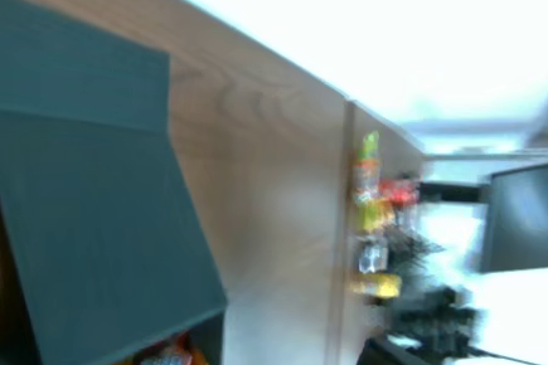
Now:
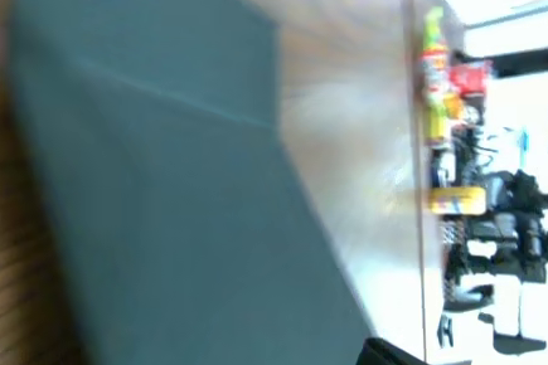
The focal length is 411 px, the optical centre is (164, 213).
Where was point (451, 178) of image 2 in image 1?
[381, 267]
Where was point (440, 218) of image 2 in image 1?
[365, 303]
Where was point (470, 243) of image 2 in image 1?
[390, 336]
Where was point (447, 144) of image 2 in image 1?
[375, 237]
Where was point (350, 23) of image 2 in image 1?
[285, 128]
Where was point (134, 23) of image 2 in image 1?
[142, 101]
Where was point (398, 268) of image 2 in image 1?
[305, 314]
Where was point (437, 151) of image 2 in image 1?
[366, 243]
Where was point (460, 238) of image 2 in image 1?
[383, 324]
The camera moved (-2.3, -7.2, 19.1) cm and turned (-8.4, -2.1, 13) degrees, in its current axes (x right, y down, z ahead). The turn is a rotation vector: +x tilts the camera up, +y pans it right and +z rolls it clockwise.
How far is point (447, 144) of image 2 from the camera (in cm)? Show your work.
Same point in image 1: (375, 237)
Lens distortion: small
Without the rotation = (375, 237) rotated by (8.4, 2.1, -13) degrees = (390, 126)
Parallax in x = 390 − 447 = -57 px
Pixels from centre = 390 − 164 = 226 px
Depth = (focal length × move right − pixels from centre × move ahead) ÷ parallax = (411 × (-2.3) − 226 × 19.1) ÷ (-57) = (-945.3 − 4316.6) ÷ (-57) = -5261.9 ÷ (-57) = 92.3 cm
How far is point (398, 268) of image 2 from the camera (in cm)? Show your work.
Same point in image 1: (305, 314)
Lens distortion: small
Without the rotation = (305, 314) rotated by (8.4, 2.1, -13) degrees = (331, 218)
Parallax in x = 331 − 398 = -67 px
Pixels from centre = 331 − 164 = 167 px
Depth = (focal length × move right − pixels from centre × move ahead) ÷ parallax = (411 × (-2.3) − 167 × 19.1) ÷ (-67) = (-945.3 − 3189.7) ÷ (-67) = -4135 ÷ (-67) = 61.7 cm
